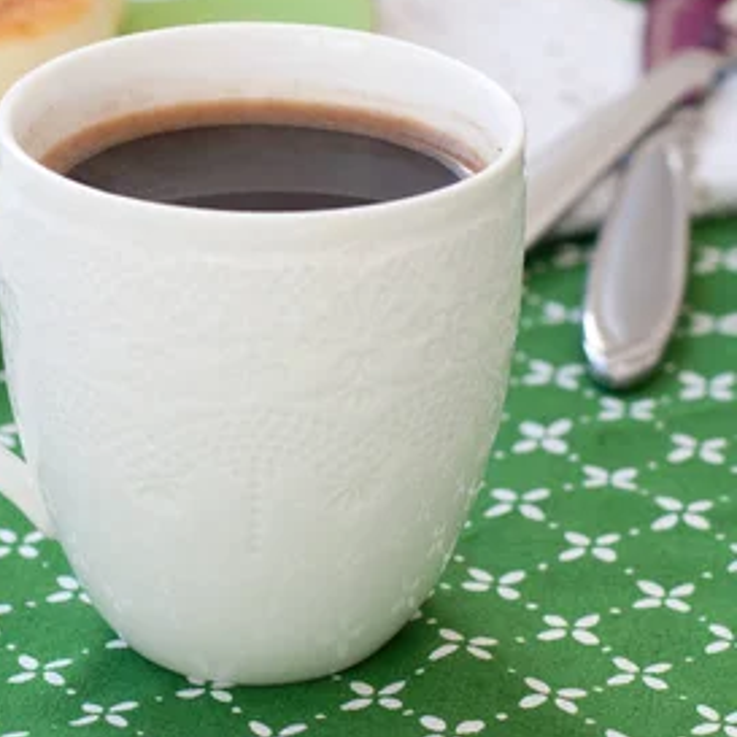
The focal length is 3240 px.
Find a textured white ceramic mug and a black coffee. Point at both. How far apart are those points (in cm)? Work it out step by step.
Textured white ceramic mug: pixel (228, 355), depth ≈ 50.4 cm
Black coffee: pixel (257, 157), depth ≈ 54.6 cm
Gap across the image ≈ 3.1 cm
Depth gap = 54.6 - 50.4 = 4.2 cm
Straight-line distance = √(gap across the image² + depth gap²) = √(3.1² + 4.2²) = 5.2 cm
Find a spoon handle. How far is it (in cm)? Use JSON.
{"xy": [611, 136], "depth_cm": 70.1}
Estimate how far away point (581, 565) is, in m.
0.579
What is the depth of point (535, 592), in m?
0.571
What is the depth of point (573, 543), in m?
0.585
